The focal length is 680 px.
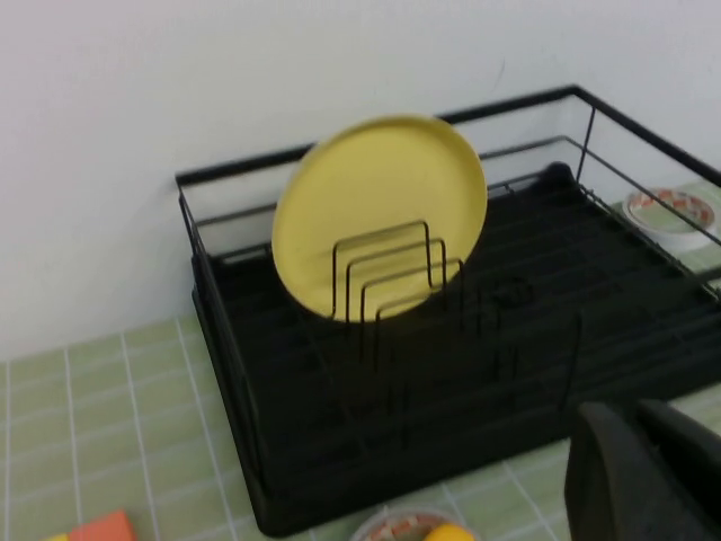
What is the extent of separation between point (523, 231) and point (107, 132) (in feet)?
1.418

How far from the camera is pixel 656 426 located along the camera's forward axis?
0.100 meters

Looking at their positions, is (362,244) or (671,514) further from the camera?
(362,244)

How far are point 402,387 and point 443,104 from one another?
0.305 meters

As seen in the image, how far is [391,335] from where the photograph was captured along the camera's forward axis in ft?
2.033

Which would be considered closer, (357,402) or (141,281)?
(357,402)

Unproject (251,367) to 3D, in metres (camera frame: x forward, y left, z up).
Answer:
(0.593, 0.091, -0.077)

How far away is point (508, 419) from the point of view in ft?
1.657

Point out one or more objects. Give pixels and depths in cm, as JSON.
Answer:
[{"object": "plate", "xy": [379, 202], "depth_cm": 60.1}, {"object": "rack", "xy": [260, 451], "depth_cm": 46.4}]

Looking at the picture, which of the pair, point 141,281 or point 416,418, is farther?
point 141,281

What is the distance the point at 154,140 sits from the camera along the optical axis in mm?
611

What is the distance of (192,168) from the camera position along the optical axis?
0.639m

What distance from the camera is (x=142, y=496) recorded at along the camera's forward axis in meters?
0.517

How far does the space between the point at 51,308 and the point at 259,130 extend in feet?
0.873

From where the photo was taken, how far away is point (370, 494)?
488 millimetres

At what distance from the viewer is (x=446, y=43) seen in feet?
2.164

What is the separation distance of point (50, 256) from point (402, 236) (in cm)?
32.7

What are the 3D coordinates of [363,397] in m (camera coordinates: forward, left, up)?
(0.557, -0.006, -0.096)
